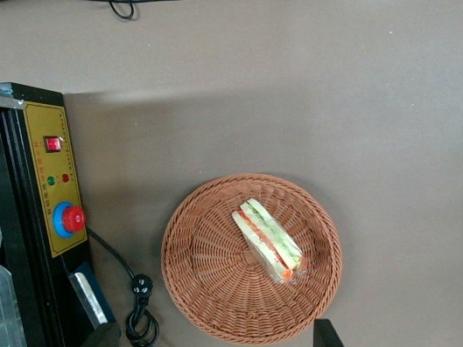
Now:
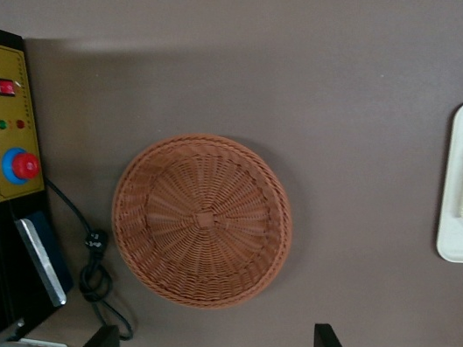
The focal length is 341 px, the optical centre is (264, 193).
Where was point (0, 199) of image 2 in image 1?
[53, 255]
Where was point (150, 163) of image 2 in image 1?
[197, 205]
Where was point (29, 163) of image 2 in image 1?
[77, 216]
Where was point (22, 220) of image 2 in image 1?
[75, 274]
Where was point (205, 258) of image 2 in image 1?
[253, 293]
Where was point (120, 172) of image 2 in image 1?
[162, 216]
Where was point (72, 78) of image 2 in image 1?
[111, 128]
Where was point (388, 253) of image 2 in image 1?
[431, 272]
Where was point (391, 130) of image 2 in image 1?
[426, 155]
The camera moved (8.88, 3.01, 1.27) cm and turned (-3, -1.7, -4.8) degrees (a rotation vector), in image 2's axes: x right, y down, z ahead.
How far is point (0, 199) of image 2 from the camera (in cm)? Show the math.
Same point in image 1: (53, 255)
Lens distortion: small
Corrected for the turn = (53, 255) rotated by (3, 1.7, 4.8) degrees = (65, 219)
Parallax in x = 65 - 0 = 65 px
Pixels from centre = 65 - 264 = -199 px
Depth = (focal length · move right - pixels from centre · move ahead) / parallax = (341 · 8.88 - (-199) · 1.27) / 65 = (3028.08 - (-252.73)) / 65 = 3280.81 / 65 = 50.5 cm
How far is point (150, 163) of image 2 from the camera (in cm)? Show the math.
Same point in image 1: (197, 205)
Lens distortion: small
Corrected for the turn = (197, 205) rotated by (3, 1.7, 4.8) degrees = (207, 182)
Parallax in x = 207 - 150 = 57 px
Pixels from centre = 207 - 264 = -57 px
Depth = (focal length · move right - pixels from centre · move ahead) / parallax = (341 · 8.88 - (-57) · 1.27) / 57 = (3028.08 - (-72.39)) / 57 = 3100.47 / 57 = 54.4 cm
